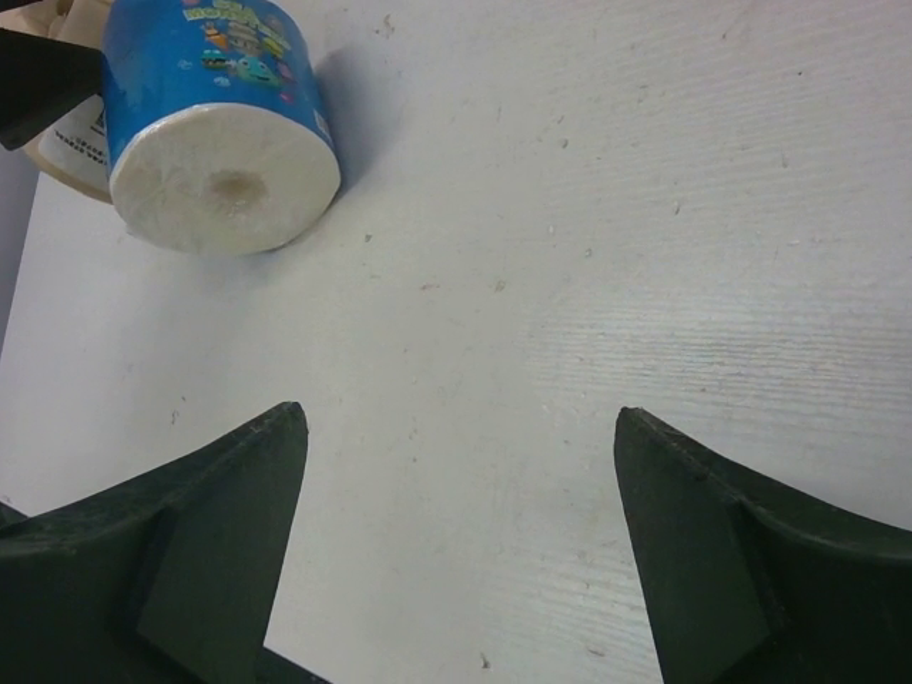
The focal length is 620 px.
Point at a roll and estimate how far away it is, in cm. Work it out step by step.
Pixel: (221, 160)
Endpoints: (106, 129), (324, 123)
Size in pixels = √((324 − 106)² + (129 − 123)²) = 218 px
Actual size ≈ 10.2 cm
Distance from the camera = focal length × actual size / size in pixels = 620 × 10.2 / 218 = 29.0 cm
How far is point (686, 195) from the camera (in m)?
0.23
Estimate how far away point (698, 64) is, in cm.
23.6
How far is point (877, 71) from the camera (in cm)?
19.9
